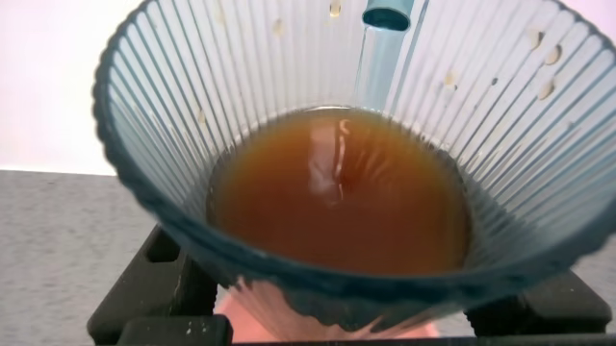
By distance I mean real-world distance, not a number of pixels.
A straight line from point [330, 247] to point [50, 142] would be 38.4 centimetres long.
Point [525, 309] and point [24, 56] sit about 37.7 centimetres from each other.
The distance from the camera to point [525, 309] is 6.7 centimetres.
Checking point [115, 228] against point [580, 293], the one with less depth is point [580, 293].
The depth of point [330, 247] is 11.1 centimetres.
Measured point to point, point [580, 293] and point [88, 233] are 39.4 centimetres apart.
